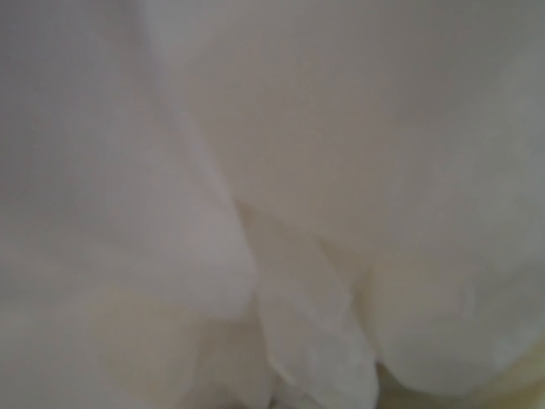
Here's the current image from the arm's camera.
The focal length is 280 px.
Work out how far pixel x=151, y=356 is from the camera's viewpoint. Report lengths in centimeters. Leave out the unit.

12.1

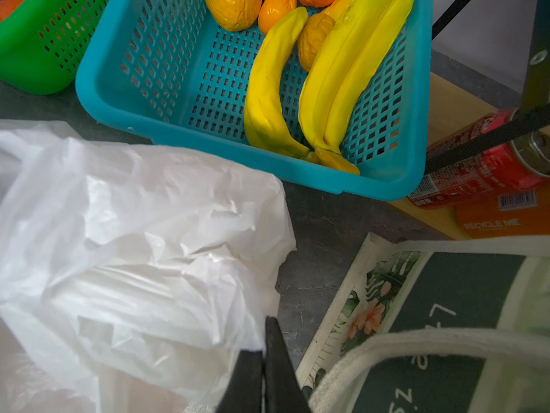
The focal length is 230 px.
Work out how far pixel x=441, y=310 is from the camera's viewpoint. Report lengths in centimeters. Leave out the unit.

15.6

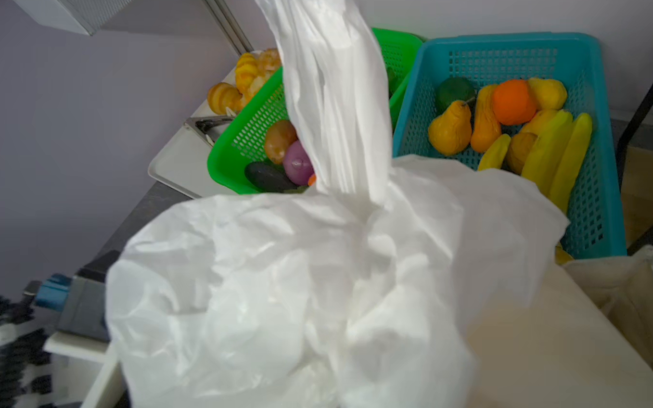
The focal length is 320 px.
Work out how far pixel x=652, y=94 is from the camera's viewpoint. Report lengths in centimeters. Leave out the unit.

31.9

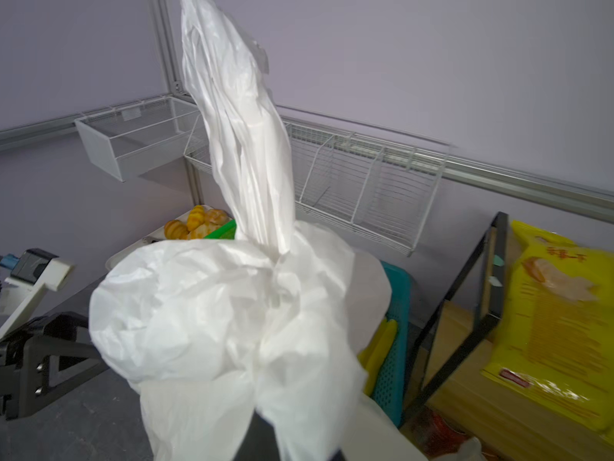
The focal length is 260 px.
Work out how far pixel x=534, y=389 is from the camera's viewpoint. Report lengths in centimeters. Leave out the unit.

23.9

